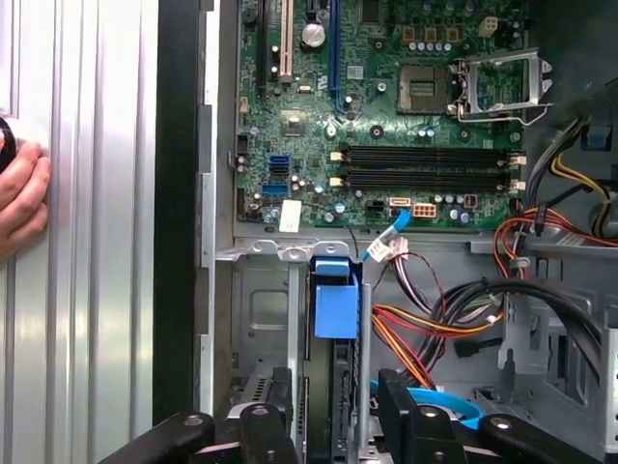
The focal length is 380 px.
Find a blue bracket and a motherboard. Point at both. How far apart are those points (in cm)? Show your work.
Blue bracket: at (335, 300), depth ≈ 18.8 cm
Motherboard: at (359, 128), depth ≈ 32.6 cm
Offset across the image ≈ 12.8 cm
Depth offset = 32.6 − 18.8 = 13.8 cm
Distance = √(offset across the image² + depth offset²) = √(12.8² + 13.8²) = 18.8 cm
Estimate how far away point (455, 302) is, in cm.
29.1
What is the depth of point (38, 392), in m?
0.352
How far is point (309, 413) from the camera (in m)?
0.194
